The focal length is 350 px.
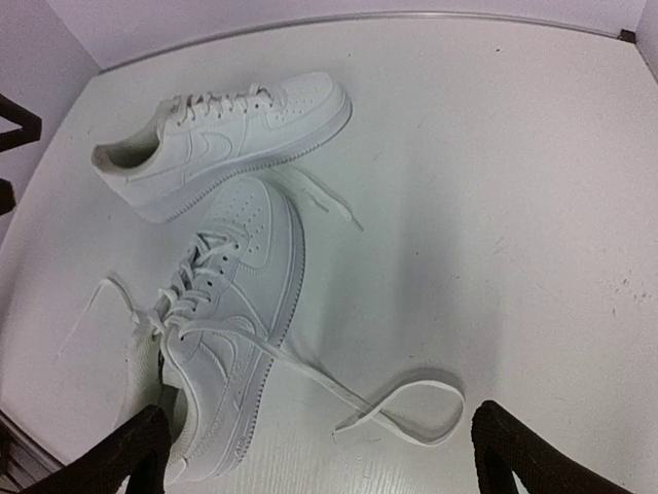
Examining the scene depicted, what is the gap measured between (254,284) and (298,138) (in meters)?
0.17

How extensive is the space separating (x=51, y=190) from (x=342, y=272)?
0.56 metres

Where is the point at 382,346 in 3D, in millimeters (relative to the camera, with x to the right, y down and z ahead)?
(51, 81, 282)

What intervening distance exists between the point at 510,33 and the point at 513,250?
35.4cm

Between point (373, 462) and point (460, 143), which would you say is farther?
point (460, 143)

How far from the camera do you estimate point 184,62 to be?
0.55m

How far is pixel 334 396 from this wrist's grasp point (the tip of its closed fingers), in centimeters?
19.4

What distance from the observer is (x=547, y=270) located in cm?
27.0

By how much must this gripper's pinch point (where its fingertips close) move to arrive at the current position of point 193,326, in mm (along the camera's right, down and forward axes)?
(-83, -1, 117)

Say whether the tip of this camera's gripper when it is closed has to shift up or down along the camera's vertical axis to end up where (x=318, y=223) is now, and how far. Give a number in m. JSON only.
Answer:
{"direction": "up", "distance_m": 0.075}

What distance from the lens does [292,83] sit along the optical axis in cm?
35.3

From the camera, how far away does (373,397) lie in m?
0.27

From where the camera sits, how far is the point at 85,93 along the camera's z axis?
63.9cm

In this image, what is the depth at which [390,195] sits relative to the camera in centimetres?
33.8

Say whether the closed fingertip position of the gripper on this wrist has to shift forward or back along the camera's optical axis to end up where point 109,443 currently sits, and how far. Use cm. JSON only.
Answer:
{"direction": "back", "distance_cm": 2.6}

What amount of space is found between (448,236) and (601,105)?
0.950 ft

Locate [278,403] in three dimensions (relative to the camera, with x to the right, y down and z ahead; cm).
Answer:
(-3.7, 13.3, 28.2)

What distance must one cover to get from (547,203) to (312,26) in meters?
0.45

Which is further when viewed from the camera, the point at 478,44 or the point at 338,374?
the point at 478,44

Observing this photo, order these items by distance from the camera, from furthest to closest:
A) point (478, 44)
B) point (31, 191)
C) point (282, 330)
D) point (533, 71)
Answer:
point (31, 191), point (478, 44), point (533, 71), point (282, 330)

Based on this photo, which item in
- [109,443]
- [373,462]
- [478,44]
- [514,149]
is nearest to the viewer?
[109,443]

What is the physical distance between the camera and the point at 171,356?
0.662 feet

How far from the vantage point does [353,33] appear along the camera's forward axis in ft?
1.53

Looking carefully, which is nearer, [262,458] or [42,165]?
[262,458]

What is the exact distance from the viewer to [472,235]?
302 millimetres

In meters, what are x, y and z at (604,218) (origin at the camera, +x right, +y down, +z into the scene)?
(0.279, -0.029, 0.272)

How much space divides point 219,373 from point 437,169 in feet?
0.90
